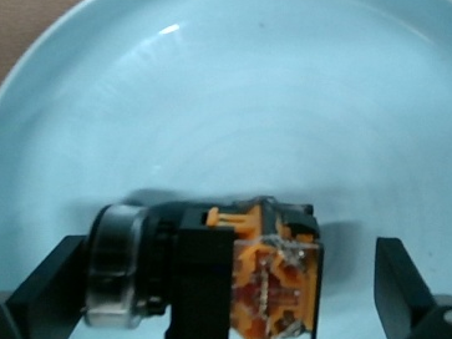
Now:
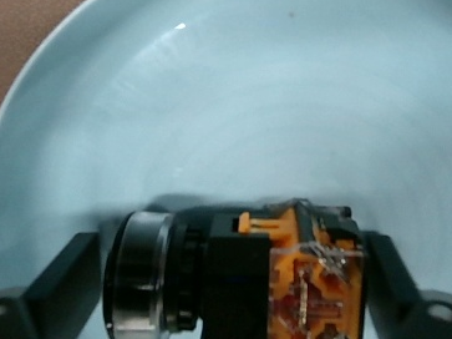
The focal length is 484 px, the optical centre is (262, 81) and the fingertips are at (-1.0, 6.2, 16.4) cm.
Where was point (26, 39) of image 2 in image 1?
[14, 44]
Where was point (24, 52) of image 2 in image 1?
[12, 56]
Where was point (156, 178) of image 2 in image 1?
[135, 175]
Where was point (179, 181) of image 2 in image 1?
[157, 177]
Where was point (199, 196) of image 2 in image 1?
[174, 192]
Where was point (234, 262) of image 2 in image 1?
[201, 252]
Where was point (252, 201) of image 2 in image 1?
[222, 197]
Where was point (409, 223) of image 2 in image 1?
[369, 219]
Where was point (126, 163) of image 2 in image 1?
[106, 161]
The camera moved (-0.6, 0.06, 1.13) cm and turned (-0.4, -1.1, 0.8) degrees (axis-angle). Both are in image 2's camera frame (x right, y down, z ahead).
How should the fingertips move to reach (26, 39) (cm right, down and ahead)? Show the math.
Match in image 1: (14, 44)
Lens distortion: small
Without the rotation = (14, 44) rotated by (0.4, 1.1, -0.8) degrees = (25, 44)
Disparity in y = 44 - 39 = 5 px, too small to triangulate
Estimated depth ≈ 14.5 cm
Right of the camera = (x - centre x) · depth / focal length = (26 - 262) · 14.5 / 484 = -7.1 cm
Down from the camera = (y - centre y) · depth / focal length = (39 - 81) · 14.5 / 484 = -1.3 cm
Offset = (right, down, depth) - fingertips = (-7.1, -1.3, 14.5) - (-1.0, 6.2, 16.4) = (-6.1, -7.5, -1.9) cm
Between the fingers? no
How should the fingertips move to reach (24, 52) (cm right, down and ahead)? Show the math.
Match in image 1: (12, 56)
Lens distortion: small
Without the rotation = (12, 56) rotated by (0.4, 1.1, -0.8) degrees = (23, 56)
Disparity in y = 56 - 52 = 4 px, too small to triangulate
Estimated depth ≈ 14.6 cm
Right of the camera = (x - centre x) · depth / focal length = (24 - 262) · 14.6 / 484 = -7.2 cm
Down from the camera = (y - centre y) · depth / focal length = (52 - 81) · 14.6 / 484 = -0.9 cm
Offset = (right, down, depth) - fingertips = (-7.2, -0.9, 14.6) - (-1.0, 6.2, 16.4) = (-6.2, -7.1, -1.8) cm
Between the fingers? no
